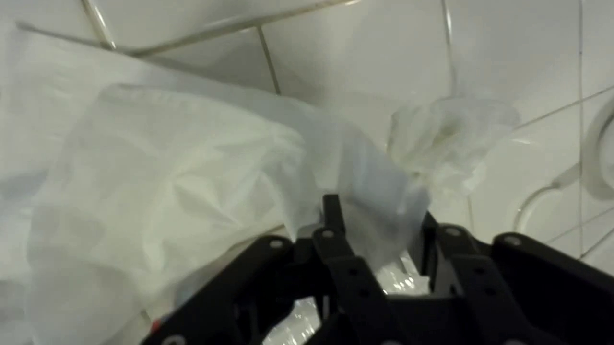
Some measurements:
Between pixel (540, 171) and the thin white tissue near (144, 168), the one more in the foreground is the thin white tissue near (144, 168).
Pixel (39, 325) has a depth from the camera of 17.6 centimeters.
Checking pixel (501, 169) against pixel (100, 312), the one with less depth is pixel (100, 312).
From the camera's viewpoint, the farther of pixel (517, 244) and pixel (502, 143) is pixel (502, 143).
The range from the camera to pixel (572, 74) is 25.5 centimeters.
